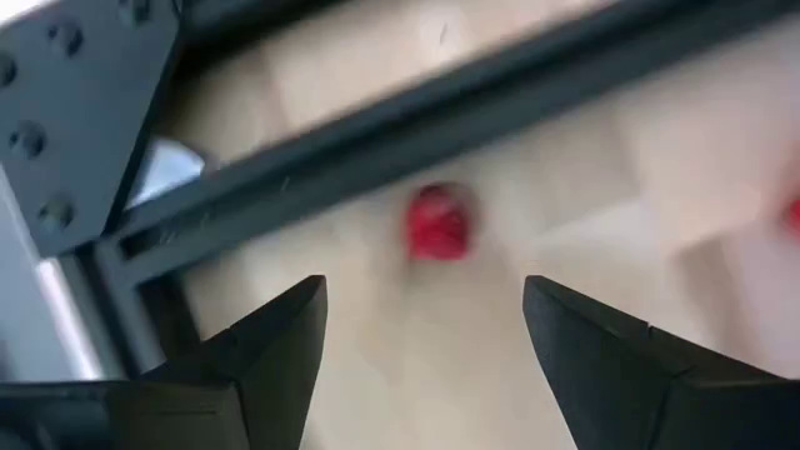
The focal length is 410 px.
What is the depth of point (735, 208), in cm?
11.3
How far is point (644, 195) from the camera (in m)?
0.12
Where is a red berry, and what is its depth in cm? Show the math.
Pixel: (438, 225)
Opposite edges: (438, 184), (438, 259)
Size in pixels = 259 - 184 = 75 px
Real size ≈ 2.2 cm
Distance from the camera = focal length · real size / size in pixels = 410 · 2.2 / 75 = 12.0 cm
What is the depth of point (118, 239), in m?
0.11
